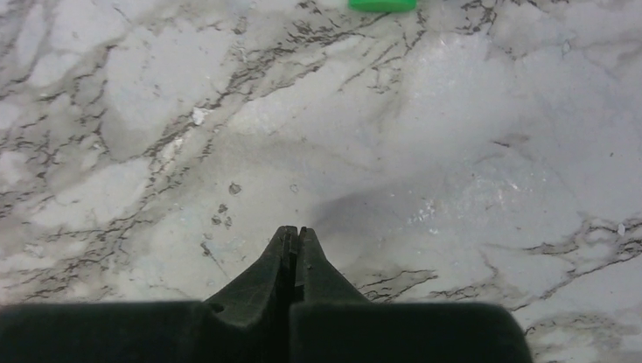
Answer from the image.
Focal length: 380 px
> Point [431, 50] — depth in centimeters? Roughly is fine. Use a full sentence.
The range from the camera to point [431, 50] is 16 centimeters.
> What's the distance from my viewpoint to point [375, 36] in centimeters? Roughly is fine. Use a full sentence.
Relative to the camera, point [375, 36] sits at a depth of 16 centimeters.
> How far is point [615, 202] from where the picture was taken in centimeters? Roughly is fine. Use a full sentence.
Measured from the camera, point [615, 202] is 16 centimeters away.
